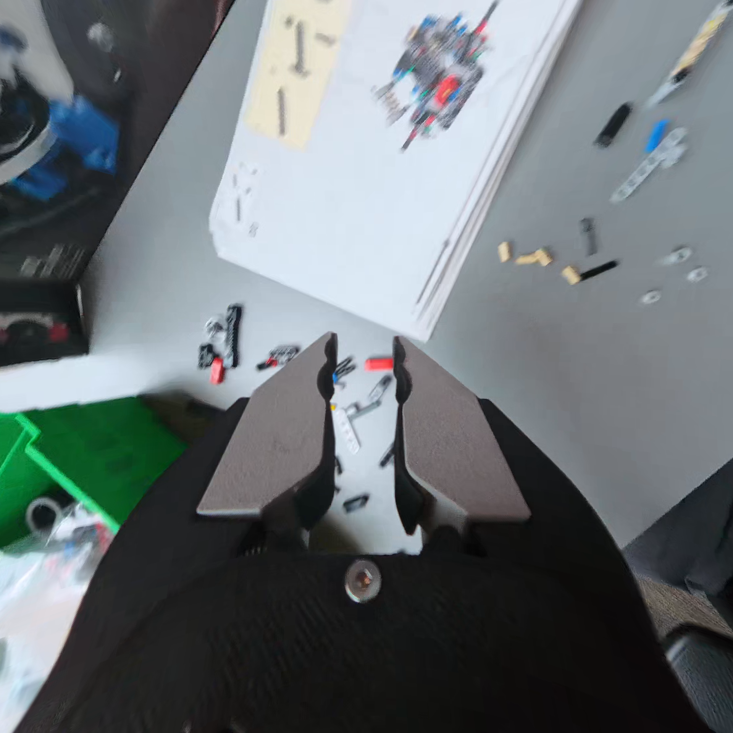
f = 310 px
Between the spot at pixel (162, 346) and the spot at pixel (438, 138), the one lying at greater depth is the spot at pixel (162, 346).
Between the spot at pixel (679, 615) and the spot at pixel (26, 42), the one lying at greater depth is the spot at pixel (679, 615).
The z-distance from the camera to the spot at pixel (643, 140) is 0.197 meters.
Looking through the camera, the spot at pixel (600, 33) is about 0.192 meters away.
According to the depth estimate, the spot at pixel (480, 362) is 0.238 meters from the camera.
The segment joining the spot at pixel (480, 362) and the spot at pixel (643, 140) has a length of 0.172 meters.
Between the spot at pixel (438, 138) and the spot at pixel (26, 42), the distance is 0.243 meters.
